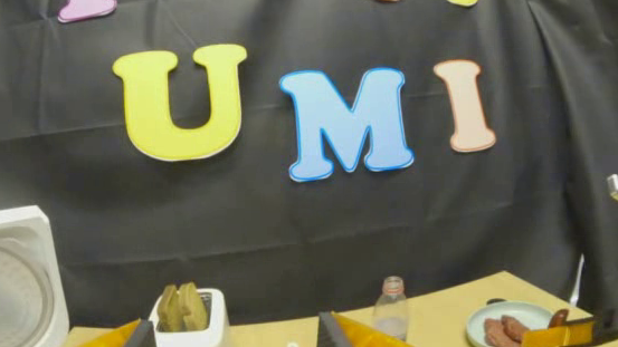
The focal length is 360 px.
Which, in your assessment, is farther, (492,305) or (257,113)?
(257,113)

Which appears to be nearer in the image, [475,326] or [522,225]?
[475,326]

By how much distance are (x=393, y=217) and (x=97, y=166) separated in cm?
81.3

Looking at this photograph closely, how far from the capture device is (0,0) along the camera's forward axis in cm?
67.3

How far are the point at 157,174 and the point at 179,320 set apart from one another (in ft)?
1.470

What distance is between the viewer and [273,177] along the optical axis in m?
0.907

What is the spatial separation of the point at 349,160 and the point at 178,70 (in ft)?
1.727

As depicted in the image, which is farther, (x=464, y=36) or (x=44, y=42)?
(x=464, y=36)

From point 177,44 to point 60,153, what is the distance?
1.505 ft

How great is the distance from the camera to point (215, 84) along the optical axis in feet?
2.831

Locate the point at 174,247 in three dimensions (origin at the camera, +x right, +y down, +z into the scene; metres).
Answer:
(-0.339, 0.219, 0.852)

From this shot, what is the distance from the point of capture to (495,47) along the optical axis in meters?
1.013

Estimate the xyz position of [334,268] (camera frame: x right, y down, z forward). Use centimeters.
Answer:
(7.9, 29.5, 95.5)

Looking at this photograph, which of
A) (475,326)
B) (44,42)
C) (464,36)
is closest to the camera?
(475,326)

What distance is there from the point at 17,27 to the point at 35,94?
0.912 ft

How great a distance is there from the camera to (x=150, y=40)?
82.2 cm

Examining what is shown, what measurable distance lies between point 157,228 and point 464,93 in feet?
3.266

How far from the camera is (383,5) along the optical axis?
95.3cm

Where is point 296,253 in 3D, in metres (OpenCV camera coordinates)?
(-0.027, 0.243, 0.931)

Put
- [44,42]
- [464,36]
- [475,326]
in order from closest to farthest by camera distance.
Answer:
[475,326], [44,42], [464,36]

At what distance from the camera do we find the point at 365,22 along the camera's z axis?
0.944 meters

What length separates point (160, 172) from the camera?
838 mm

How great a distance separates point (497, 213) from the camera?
1.040 metres
